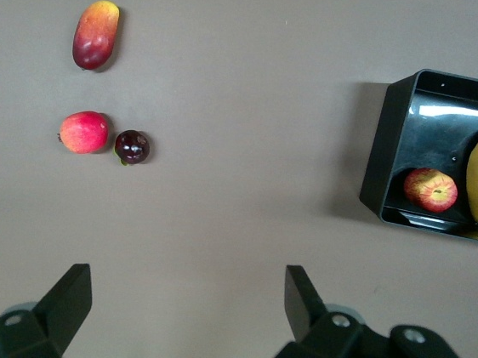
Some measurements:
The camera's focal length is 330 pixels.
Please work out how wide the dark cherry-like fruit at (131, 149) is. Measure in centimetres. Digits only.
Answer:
6.0
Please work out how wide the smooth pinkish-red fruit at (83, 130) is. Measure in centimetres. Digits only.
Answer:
7.9
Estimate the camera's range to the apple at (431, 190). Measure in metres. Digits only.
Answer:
0.538
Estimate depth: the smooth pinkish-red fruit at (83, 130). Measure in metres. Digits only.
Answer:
0.551
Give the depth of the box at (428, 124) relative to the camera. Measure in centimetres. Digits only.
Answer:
58.8
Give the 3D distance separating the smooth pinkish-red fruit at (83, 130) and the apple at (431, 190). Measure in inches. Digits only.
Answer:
23.0
